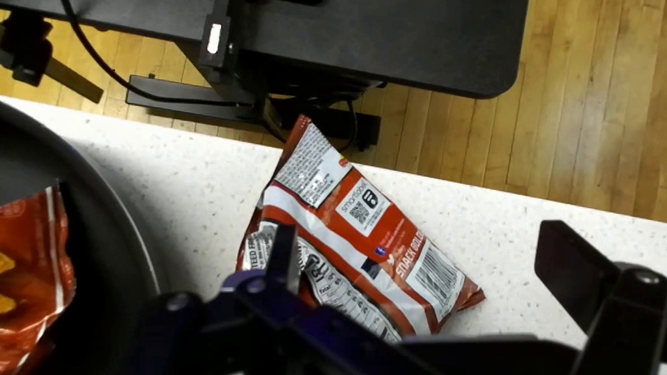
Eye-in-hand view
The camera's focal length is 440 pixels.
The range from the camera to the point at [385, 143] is 1164 mm.
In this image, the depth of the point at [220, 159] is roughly 280 mm.
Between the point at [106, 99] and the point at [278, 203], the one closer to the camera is the point at [278, 203].
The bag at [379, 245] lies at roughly 240 mm from the camera.
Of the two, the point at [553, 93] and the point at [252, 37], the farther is the point at [553, 93].
